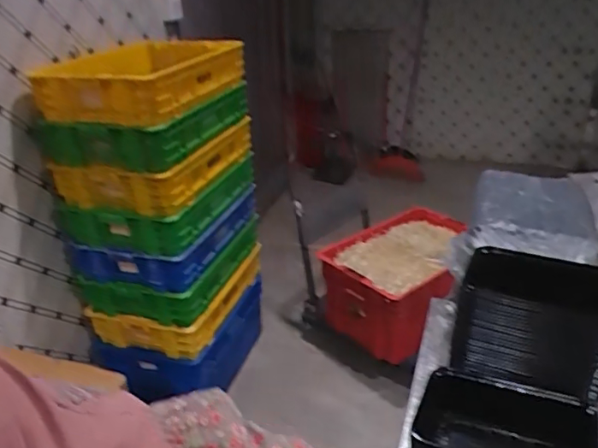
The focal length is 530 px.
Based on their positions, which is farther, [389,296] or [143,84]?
[389,296]

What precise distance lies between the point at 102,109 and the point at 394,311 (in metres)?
1.114

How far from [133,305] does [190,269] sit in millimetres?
230

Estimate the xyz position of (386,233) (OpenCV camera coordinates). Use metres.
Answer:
(0.347, 0.039, 2.128)

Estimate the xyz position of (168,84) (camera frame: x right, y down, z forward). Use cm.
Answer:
(-32.4, -34.6, 132.3)

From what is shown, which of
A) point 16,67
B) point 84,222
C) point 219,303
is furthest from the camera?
point 219,303

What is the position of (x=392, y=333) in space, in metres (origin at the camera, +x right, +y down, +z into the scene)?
(0.324, 0.380, 1.860)

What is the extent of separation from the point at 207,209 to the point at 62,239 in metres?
0.438

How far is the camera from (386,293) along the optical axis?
1.781m

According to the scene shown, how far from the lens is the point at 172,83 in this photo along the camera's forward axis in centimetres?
132.9

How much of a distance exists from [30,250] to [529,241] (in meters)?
1.291

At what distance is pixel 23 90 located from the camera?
4.467 ft

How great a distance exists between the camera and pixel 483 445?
0.639 metres

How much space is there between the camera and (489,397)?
2.061 ft

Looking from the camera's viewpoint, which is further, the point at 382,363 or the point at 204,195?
the point at 382,363

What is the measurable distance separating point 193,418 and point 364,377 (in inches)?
68.31

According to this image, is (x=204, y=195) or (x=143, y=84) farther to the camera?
(x=204, y=195)

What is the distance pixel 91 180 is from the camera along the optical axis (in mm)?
1440

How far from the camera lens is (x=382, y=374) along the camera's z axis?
1.948 m

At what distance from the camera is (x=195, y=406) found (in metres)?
0.367

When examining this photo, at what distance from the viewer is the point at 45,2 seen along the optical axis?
1.393m

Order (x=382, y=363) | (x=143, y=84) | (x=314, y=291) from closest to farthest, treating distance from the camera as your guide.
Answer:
1. (x=143, y=84)
2. (x=382, y=363)
3. (x=314, y=291)

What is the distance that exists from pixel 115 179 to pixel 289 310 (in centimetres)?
116.2
